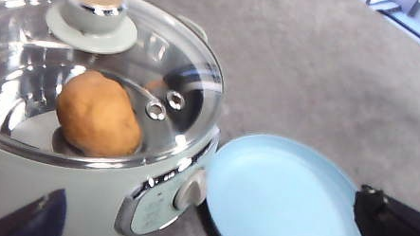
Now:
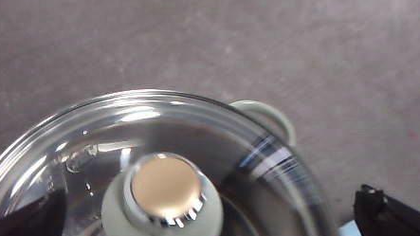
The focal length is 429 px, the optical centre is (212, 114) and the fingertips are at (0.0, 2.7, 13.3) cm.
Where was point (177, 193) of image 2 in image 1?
[104, 0]
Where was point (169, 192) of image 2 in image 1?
[99, 0]
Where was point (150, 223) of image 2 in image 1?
[82, 10]
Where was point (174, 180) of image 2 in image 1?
out of view
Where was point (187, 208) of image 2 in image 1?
[109, 9]
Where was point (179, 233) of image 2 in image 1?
[100, 35]
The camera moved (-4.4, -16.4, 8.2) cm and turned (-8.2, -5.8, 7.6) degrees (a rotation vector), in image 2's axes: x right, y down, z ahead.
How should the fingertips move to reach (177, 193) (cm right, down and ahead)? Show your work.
Match in image 1: (104, 0)
Lens distortion: small
Without the rotation = (104, 0) rotated by (8.2, 5.8, -7.6) degrees = (127, -52)
Disparity in y = -52 - 193 = -245 px
Pixels from centre = -52 - 114 = -166 px
Depth = (focal length * move down - pixels from centre * move ahead) / disparity = (429 * (-16.4) - (-166) * 8.2) / (-245) = (-7035.6 - (-1361.2)) / (-245) = -5674.4 / (-245) = 23.2 cm
Right of the camera = (x - centre x) * depth / focal length = (177 - 212) * 23.2 / 429 = -1.9 cm
Down from the camera = (y - centre y) * depth / focal length = (193 - 114) * 23.2 / 429 = 4.3 cm
Offset = (right, down, depth) - fingertips = (-1.9, 4.3, 23.2) - (0.0, 2.7, 13.3) = (-1.9, 1.6, 9.9) cm
Between the fingers? no
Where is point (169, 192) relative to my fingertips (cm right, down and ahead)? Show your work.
Match in image 1: (99, 0)
Lens distortion: small
Without the rotation = (99, 0) rotated by (8.2, 5.8, -7.6) degrees = (122, -51)
Disparity in y = -51 - 192 = -243 px
Pixels from centre = -51 - 114 = -165 px
Depth = (focal length * move down - pixels from centre * move ahead) / disparity = (429 * (-16.4) - (-165) * 8.2) / (-243) = (-7035.6 - (-1353)) / (-243) = -5682.6 / (-243) = 23.4 cm
Right of the camera = (x - centre x) * depth / focal length = (169 - 212) * 23.4 / 429 = -2.3 cm
Down from the camera = (y - centre y) * depth / focal length = (192 - 114) * 23.4 / 429 = 4.3 cm
Offset = (right, down, depth) - fingertips = (-2.3, 4.3, 23.4) - (0.0, 2.7, 13.3) = (-2.3, 1.6, 10.1) cm
Between the fingers? no
